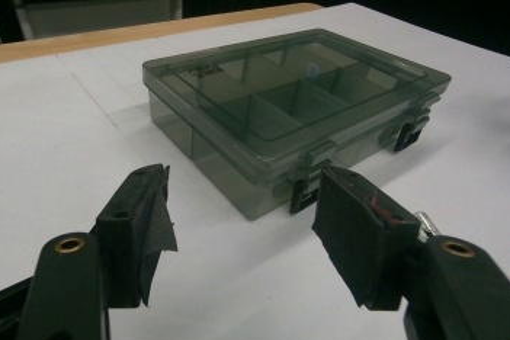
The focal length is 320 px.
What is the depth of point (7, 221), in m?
0.170
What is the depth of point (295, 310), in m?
0.146
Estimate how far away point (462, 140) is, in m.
0.267
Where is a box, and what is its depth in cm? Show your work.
Position in the image: (352, 92)
Edges: (175, 145), (441, 94)
Apparent size = √((441 - 175)² + (145 - 94)²) = 271 px
True size ≈ 19.6 cm
Distance from the camera = focal length × true size / apparent size = 320 × 19.6 / 271 = 23.1 cm
